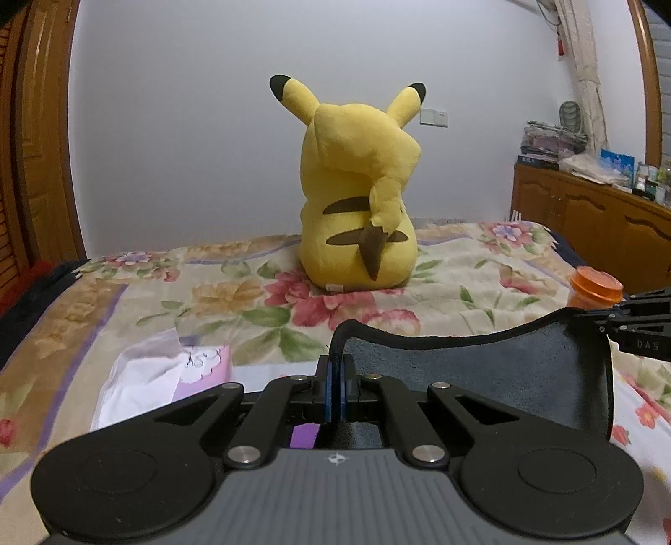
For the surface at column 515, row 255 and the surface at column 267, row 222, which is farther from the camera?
surface at column 267, row 222

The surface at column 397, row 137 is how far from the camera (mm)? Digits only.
482

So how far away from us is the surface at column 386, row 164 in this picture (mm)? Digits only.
483

